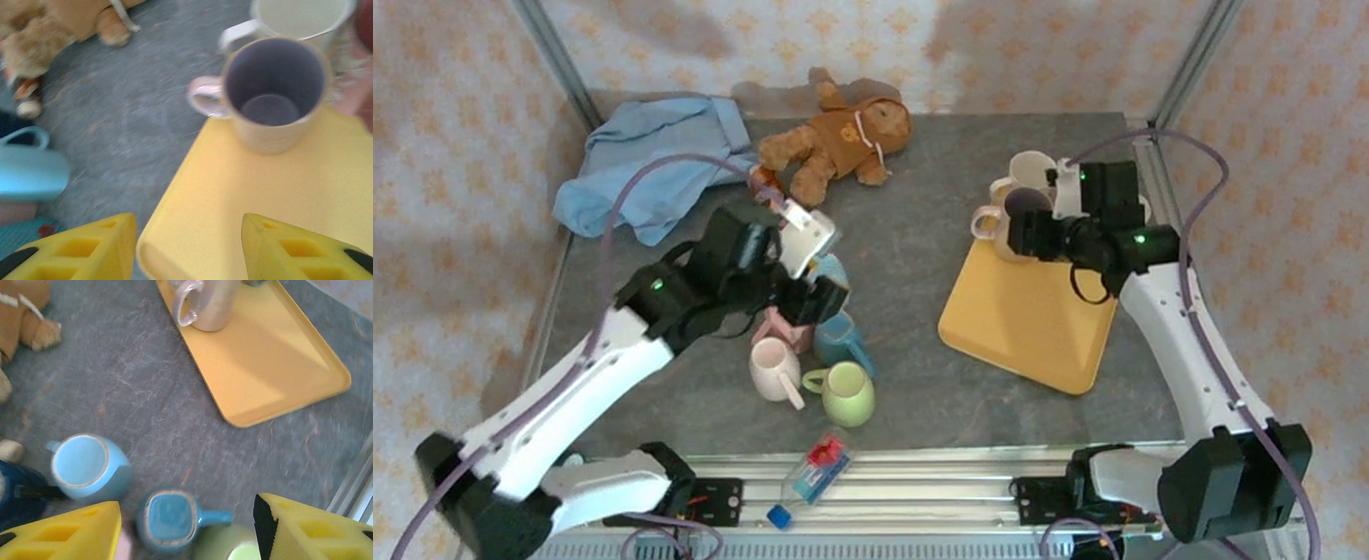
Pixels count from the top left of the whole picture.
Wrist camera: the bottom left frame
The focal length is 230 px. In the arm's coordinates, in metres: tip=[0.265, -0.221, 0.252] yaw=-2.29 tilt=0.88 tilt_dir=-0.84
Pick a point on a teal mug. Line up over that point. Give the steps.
Teal mug: at (168, 519)
Where the gripper would land: (167, 515)
Offset right in the image ≈ 0.002 m
Offset up in the image ≈ -0.004 m
Image right, in the arm's axes = (cos(yaw), sin(yaw)) = (cos(-2.29), sin(-2.29)) = (-0.659, -0.752)
Image up, in the arm's axes = (-sin(yaw), cos(yaw)) = (0.752, -0.659)
Move = offset right × image right + offset up × image up = 0.002 × (-0.659, -0.752) + (-0.004) × (0.752, -0.659) = (-0.004, 0.001) m
New position = tip + move = (0.265, -0.221) + (-0.004, 0.001) = (0.261, -0.220) m
Distance to move = √((-0.004)² + 0.001²) = 0.004 m
Lined up to begin with (within 0.02 m)? 0.004 < 0.02, so yes
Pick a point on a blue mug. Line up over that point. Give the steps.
Blue mug: at (88, 469)
Where the gripper would land: (167, 515)
Offset right in the image ≈ -0.080 m
Offset up in the image ≈ 0.043 m
Image right, in the arm's axes = (cos(yaw), sin(yaw)) = (cos(-2.29), sin(-2.29)) = (-0.659, -0.752)
Image up, in the arm's axes = (-sin(yaw), cos(yaw)) = (0.752, -0.659)
Move = offset right × image right + offset up × image up = -0.080 × (-0.659, -0.752) + 0.043 × (0.752, -0.659) = (0.085, 0.032) m
New position = tip + move = (0.265, -0.221) + (0.085, 0.032) = (0.350, -0.189) m
Distance to move = √(0.085² + 0.032²) = 0.091 m
Lined up to begin with (within 0.02 m)? 0.091 ≥ 0.02, so no
